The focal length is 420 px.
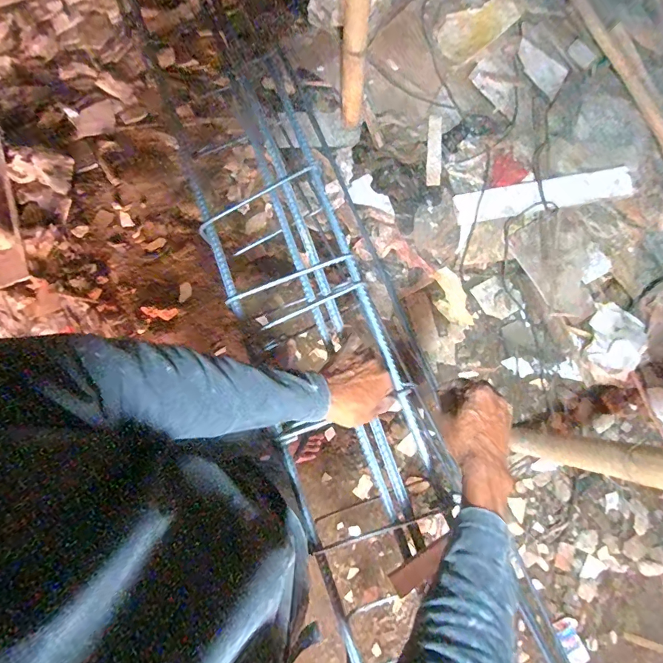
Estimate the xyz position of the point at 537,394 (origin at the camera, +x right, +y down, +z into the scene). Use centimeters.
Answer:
(67.6, 20.6, 137.6)

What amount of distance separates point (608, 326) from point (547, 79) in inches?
35.40

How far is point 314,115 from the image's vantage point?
1.624 metres

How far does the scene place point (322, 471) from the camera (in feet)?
4.260

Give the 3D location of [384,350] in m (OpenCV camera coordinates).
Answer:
(0.078, 0.028, 0.617)

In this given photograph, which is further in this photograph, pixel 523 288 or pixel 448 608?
pixel 523 288

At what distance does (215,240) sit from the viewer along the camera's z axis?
2.105 ft

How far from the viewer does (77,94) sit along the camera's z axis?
1.619m

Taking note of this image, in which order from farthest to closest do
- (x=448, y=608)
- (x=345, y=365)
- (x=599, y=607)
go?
(x=599, y=607), (x=345, y=365), (x=448, y=608)

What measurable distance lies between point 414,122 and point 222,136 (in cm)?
72.8

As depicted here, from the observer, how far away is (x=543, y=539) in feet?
4.124

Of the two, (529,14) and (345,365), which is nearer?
(345,365)

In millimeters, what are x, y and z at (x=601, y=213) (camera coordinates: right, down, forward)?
(934, -410, 1449)

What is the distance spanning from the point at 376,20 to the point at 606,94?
0.885 m

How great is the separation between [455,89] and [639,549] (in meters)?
1.572

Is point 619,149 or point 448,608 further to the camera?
point 619,149

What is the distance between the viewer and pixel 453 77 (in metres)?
1.409

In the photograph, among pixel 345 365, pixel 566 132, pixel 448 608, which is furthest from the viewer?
pixel 566 132

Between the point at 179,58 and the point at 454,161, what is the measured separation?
1193 mm

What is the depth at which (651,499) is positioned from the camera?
133.8 centimetres

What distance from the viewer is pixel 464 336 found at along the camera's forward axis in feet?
4.671

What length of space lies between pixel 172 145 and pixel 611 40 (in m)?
1.792

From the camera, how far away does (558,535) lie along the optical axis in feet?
4.139
